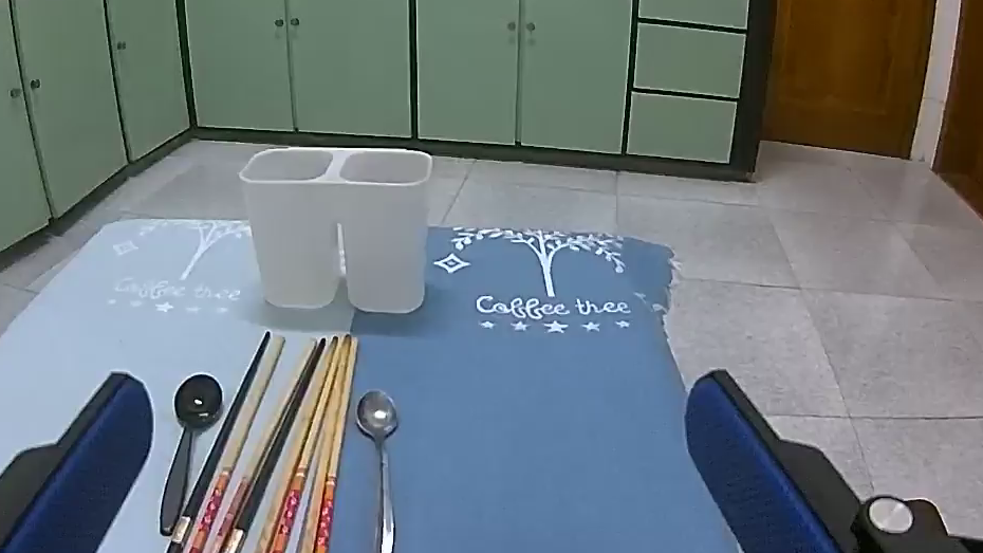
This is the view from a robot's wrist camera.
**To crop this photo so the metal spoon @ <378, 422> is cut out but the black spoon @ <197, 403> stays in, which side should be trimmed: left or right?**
right

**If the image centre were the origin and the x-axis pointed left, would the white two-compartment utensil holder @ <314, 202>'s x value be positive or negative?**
positive

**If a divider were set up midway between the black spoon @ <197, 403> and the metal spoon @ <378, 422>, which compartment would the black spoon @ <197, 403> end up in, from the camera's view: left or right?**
left

